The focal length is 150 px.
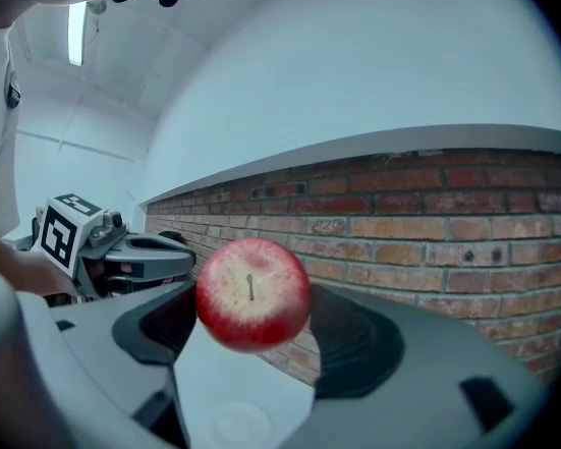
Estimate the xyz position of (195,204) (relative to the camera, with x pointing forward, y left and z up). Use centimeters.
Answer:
(85.8, 52.3, 12.2)

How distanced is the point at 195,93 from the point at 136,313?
1.416 metres

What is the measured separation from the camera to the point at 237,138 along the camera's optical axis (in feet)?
1.507

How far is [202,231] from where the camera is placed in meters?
0.787

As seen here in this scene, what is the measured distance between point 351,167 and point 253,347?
0.452 meters

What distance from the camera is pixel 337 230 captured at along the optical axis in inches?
16.31

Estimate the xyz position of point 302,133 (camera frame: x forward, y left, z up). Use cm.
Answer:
(33.0, -5.8, 21.2)

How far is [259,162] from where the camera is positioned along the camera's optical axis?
420 mm

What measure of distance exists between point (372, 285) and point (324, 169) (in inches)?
13.42

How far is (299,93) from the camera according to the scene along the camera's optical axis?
0.339 m

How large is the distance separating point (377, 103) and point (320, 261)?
40.3 centimetres

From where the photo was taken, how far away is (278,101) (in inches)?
14.79

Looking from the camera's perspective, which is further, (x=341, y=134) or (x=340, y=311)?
(x=341, y=134)

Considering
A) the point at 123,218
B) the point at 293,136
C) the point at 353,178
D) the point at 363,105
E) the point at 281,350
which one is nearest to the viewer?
the point at 363,105

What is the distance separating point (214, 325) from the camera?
0.066 meters

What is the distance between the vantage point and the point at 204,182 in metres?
0.652

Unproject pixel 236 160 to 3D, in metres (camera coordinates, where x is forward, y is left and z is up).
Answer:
(0.451, 0.137, 0.206)

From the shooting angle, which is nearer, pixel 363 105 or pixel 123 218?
pixel 363 105

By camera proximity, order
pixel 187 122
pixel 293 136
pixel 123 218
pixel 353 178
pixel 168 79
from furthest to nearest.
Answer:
pixel 123 218 → pixel 168 79 → pixel 187 122 → pixel 353 178 → pixel 293 136

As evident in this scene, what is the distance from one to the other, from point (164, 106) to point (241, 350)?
308.4 centimetres

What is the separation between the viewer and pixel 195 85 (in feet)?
2.847

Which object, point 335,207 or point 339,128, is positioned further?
point 335,207

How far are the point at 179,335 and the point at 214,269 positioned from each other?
0.134ft
